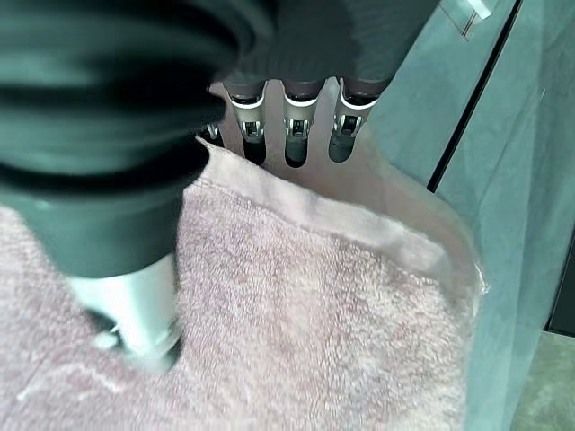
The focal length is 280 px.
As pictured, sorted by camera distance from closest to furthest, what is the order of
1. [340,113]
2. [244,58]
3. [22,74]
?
[22,74]
[244,58]
[340,113]

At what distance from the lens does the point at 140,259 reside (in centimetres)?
6.3

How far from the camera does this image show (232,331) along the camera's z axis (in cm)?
15.5

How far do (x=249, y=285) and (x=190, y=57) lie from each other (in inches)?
5.00

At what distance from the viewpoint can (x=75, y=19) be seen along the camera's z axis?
3.6 centimetres

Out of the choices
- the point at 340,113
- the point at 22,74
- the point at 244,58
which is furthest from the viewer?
the point at 340,113

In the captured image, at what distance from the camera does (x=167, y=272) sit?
0.07 m

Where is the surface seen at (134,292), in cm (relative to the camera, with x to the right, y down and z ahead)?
(-3.3, 1.5, 6.7)

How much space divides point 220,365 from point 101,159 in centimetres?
13.4

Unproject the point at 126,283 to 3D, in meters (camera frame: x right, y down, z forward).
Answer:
(-0.033, 0.012, 0.064)

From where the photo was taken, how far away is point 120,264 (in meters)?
0.06

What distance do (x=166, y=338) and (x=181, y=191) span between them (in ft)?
0.15

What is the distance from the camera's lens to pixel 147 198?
0.179 ft

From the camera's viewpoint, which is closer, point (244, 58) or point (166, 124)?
point (166, 124)

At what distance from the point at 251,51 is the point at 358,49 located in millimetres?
31

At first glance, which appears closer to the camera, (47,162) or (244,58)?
(47,162)

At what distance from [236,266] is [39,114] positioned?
128 millimetres

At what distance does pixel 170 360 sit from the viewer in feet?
0.30

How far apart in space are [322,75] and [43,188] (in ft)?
0.27

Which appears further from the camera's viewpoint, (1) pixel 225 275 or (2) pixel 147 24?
(1) pixel 225 275

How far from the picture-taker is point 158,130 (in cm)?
5.0

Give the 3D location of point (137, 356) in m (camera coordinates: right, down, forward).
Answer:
(-0.040, 0.037, 0.083)

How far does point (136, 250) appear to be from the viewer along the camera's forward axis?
0.200ft
